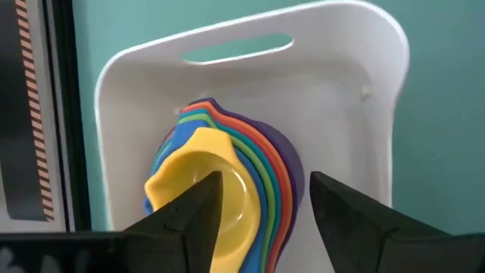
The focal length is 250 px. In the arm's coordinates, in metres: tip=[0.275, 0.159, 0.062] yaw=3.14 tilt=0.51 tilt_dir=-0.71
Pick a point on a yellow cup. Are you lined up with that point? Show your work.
Yellow cup: at (236, 189)
Going straight down, the gripper lands at: (267, 181)
Error right in the picture ≈ -0.015 m
Error up in the picture ≈ -0.004 m
Picture right, in the arm's axes = (cos(yaw), sin(yaw)) = (cos(3.14), sin(3.14)) = (-1.000, 0.002)
Picture up, in the arm's axes = (-sin(yaw), cos(yaw)) = (-0.002, -1.000)
Move = error right × picture right + error up × picture up = -0.015 × (-1.000, 0.002) + (-0.004) × (-0.002, -1.000) = (0.015, 0.004) m
Target = tip + move = (0.275, 0.159) + (0.015, 0.004) = (0.290, 0.163) m
Length of the move = √(0.015² + 0.004²) = 0.016 m
Lined up (within 0.02 m)? 0.016 < 0.02, so yes
